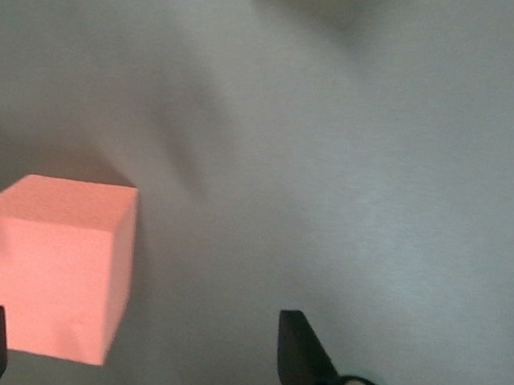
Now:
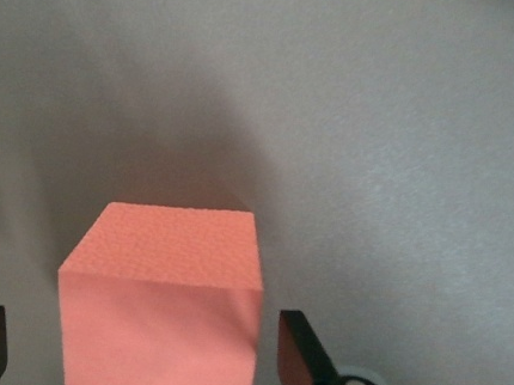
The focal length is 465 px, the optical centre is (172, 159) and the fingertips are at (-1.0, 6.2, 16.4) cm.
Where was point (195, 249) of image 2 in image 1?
[79, 206]
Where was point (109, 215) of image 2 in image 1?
[24, 182]
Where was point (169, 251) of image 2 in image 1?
[58, 206]
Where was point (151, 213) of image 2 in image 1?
[58, 183]
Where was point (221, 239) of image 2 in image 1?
[102, 202]
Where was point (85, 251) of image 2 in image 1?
out of view
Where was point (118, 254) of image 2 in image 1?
[20, 205]
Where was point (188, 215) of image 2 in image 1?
[85, 186]
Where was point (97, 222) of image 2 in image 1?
[13, 186]
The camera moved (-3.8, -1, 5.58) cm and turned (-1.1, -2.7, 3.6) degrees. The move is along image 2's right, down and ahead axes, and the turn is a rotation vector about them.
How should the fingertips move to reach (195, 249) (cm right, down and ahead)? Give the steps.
Match in image 1: (79, 206)
Lens distortion: small
Without the rotation = (79, 206) rotated by (1.1, 2.7, -3.6) degrees = (105, 202)
Shift in x = 105 − 195 = -90 px
Pixels from centre = 105 − 172 = -67 px
Depth = (focal length × move right − pixels from centre × move ahead) ÷ shift = (465 × (-3.8) − (-67) × 5.58) ÷ (-90) = (-1767 − (-373.86)) ÷ (-90) = -1393.14 ÷ (-90) = 15.5 cm
Right of the camera = (x − centre x) × depth ÷ focal length = (195 − 172) × 15.5 ÷ 465 = 0.8 cm
Down from the camera = (y − centre y) × depth ÷ focal length = (249 − 159) × 15.5 ÷ 465 = 3.0 cm
From the fingertips = (right, down, depth) − fingertips = (0.8, 3.0, 15.5) − (-1.0, 6.2, 16.4) = (1.8, -3.2, -0.9) cm
If I closed now, would that point be between the fingertips? no
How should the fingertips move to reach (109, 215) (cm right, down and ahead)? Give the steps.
Match in image 1: (24, 182)
Lens distortion: small
Without the rotation = (24, 182) rotated by (1.1, 2.7, -3.6) degrees = (49, 181)
Shift in x = 49 − 109 = -60 px
Pixels from centre = 49 − 172 = -123 px
Depth = (focal length × move right − pixels from centre × move ahead) ÷ shift = (465 × (-3.8) − (-123) × 5.58) ÷ (-60) = (-1767 − (-686.34)) ÷ (-60) = -1080.66 ÷ (-60) = 18.0 cm
Right of the camera = (x − centre x) × depth ÷ focal length = (109 − 172) × 18.0 ÷ 465 = -2.4 cm
Down from the camera = (y − centre y) × depth ÷ focal length = (215 − 159) × 18.0 ÷ 465 = 2.2 cm
From the fingertips = (right, down, depth) − fingertips = (-2.4, 2.2, 18.0) − (-1.0, 6.2, 16.4) = (-1.4, -4.0, 1.6) cm
If I closed now, would that point be between the fingertips? no
